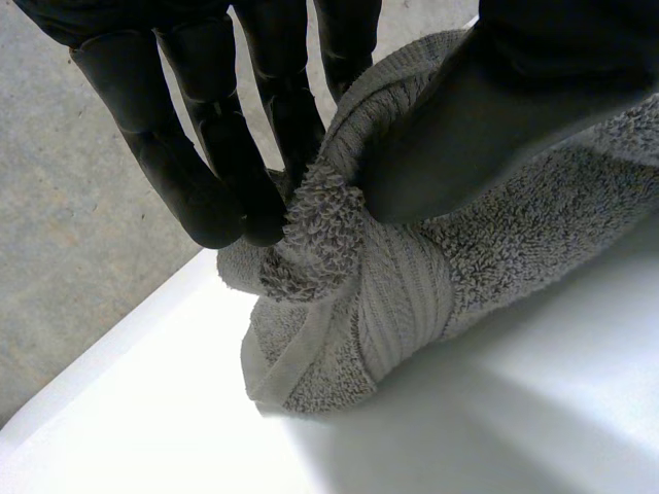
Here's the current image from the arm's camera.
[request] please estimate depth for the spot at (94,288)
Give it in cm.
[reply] 60.7 cm
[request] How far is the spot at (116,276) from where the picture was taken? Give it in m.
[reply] 0.618 m
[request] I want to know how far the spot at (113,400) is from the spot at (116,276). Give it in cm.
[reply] 24.9 cm
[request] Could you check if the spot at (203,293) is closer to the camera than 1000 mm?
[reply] yes
